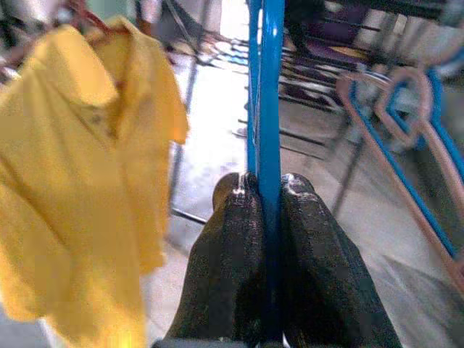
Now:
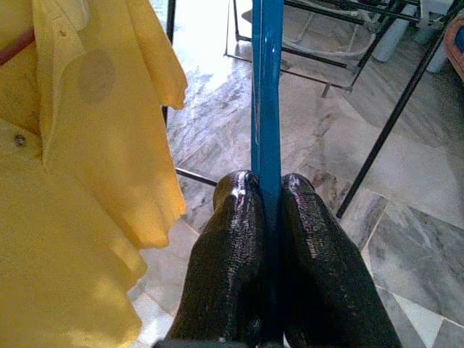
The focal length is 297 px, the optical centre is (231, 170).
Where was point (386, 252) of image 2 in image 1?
hidden
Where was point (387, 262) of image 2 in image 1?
hidden
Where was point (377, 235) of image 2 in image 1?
hidden
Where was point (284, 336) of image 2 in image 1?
on the gripper
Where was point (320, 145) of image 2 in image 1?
hidden
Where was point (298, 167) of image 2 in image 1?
hidden
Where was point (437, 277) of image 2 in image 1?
[412, 316]
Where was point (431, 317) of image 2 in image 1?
out of view
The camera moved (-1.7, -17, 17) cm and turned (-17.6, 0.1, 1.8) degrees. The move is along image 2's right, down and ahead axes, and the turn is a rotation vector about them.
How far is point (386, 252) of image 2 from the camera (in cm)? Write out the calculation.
Match in image 1: hidden, so can't triangulate
Depth ≈ 87.5 cm
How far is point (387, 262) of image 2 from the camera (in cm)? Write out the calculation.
Match in image 1: hidden, so can't triangulate
Depth ≈ 86.0 cm
